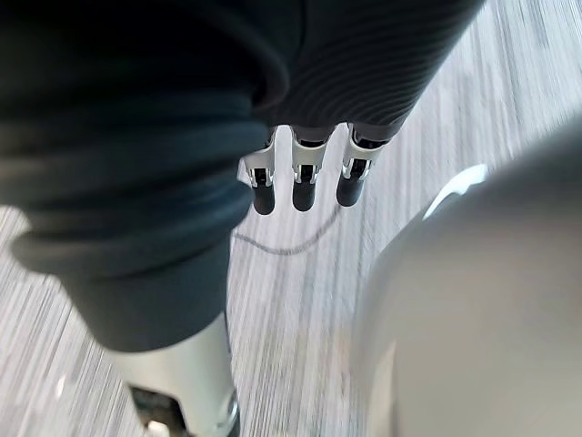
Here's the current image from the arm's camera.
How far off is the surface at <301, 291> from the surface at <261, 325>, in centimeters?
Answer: Approximately 12.2 centimetres.
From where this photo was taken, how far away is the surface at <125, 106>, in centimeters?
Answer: Approximately 4.2 centimetres.
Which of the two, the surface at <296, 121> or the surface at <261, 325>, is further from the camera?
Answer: The surface at <261, 325>.
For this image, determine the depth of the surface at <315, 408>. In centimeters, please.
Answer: Approximately 54.1 centimetres.
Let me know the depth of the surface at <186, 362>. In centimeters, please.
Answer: Approximately 6.6 centimetres.
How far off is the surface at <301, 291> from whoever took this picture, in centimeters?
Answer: Approximately 62.7 centimetres.
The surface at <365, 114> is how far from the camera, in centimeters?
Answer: Approximately 8.0 centimetres.
